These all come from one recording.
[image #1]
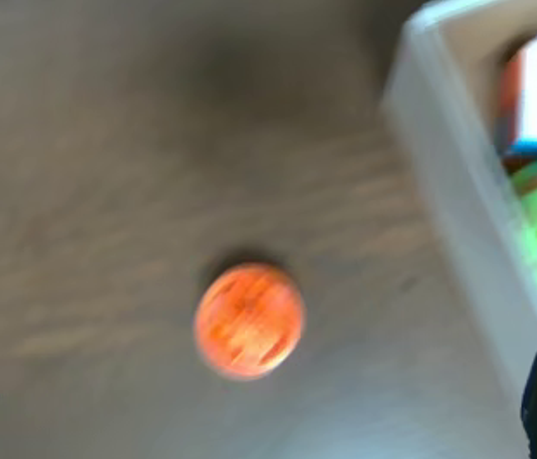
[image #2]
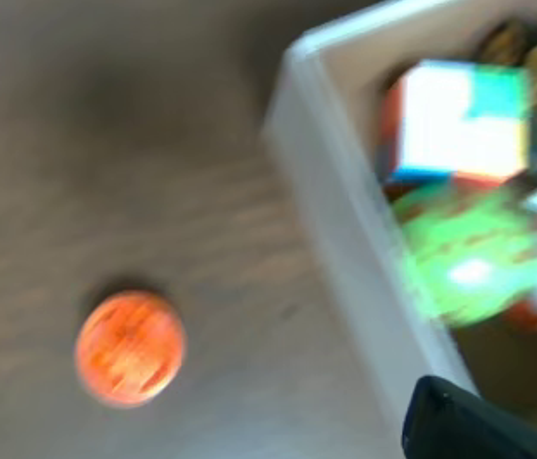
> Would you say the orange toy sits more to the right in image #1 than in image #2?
yes
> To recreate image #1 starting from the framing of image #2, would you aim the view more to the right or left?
left
